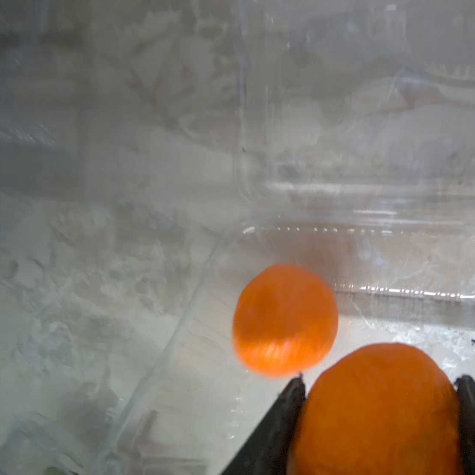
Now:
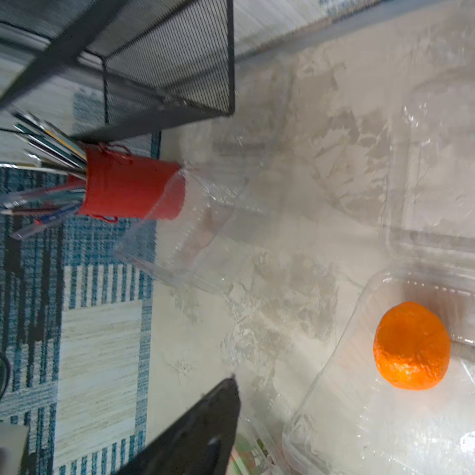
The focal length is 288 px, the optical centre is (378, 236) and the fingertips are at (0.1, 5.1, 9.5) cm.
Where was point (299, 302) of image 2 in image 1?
[134, 270]
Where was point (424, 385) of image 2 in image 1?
[306, 363]
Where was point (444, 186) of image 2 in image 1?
[320, 93]
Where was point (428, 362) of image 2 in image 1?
[307, 333]
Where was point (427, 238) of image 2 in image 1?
[302, 164]
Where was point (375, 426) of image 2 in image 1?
[252, 419]
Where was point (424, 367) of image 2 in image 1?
[302, 341]
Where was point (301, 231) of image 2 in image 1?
[123, 169]
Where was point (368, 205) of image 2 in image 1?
[220, 124]
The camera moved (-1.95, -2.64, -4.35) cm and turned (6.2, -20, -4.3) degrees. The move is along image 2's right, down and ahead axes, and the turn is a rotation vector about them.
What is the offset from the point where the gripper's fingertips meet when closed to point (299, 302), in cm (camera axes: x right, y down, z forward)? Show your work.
In image 1: (134, 270)
Lens distortion: small
Without the rotation = (134, 270) rotated by (-6.2, 20, 4.3) degrees = (267, 281)
Shift in x = 267 - 299 = -32 px
Pixels from centre = 267 - 378 = -111 px
Depth = (focal length * move right - pixels from centre * move ahead) / shift = (288 * (-1.95) - (-111) * (-4.35)) / (-32) = (-561.6 - 482.85) / (-32) = -1044.45 / (-32) = 32.6 cm
Right of the camera ≈ -8.8 cm
Down from the camera ≈ 6.9 cm
From the fingertips = (right, down, depth) - fingertips = (-8.8, 6.9, 32.6) - (0.1, 5.1, 9.5) = (-8.9, 1.8, 23.1) cm
Between the fingers? no
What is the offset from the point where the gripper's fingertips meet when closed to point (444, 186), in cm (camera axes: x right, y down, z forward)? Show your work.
In image 1: (320, 93)
Lens distortion: small, but non-square pixels can throw off triangulation
Depth ≈ 23.7 cm
Right of the camera ≈ 5.5 cm
Down from the camera ≈ -3.8 cm
From the fingertips = (right, down, depth) - fingertips = (5.5, -3.8, 23.7) - (0.1, 5.1, 9.5) = (5.4, -8.9, 14.2) cm
Between the fingers? no
